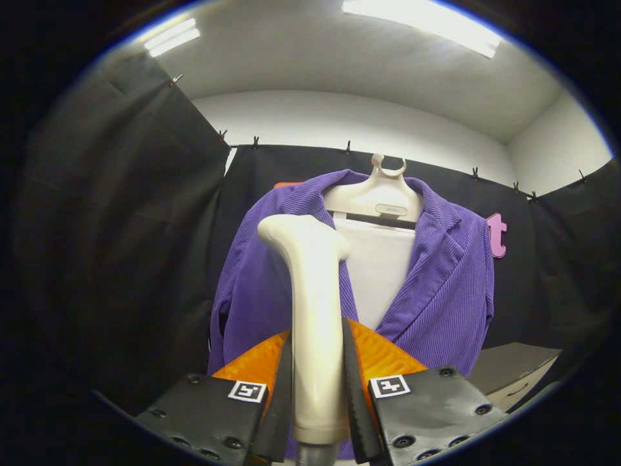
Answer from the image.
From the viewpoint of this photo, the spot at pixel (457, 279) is 23.1 cm away.
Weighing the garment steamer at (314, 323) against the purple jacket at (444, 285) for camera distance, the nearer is the garment steamer.
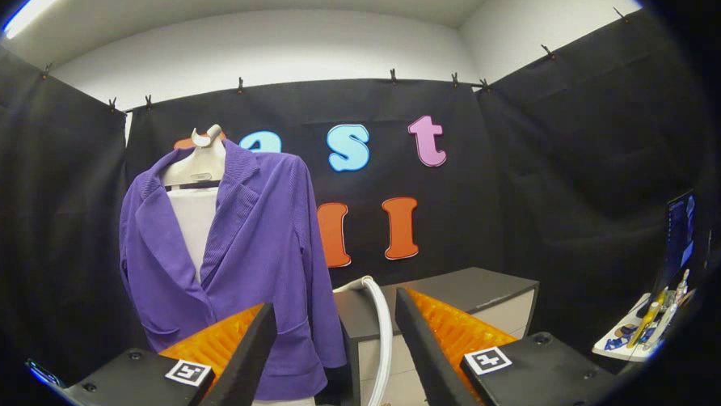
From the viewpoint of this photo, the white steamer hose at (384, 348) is 42.5 cm away.
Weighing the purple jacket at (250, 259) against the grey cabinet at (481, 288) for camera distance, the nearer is the purple jacket.
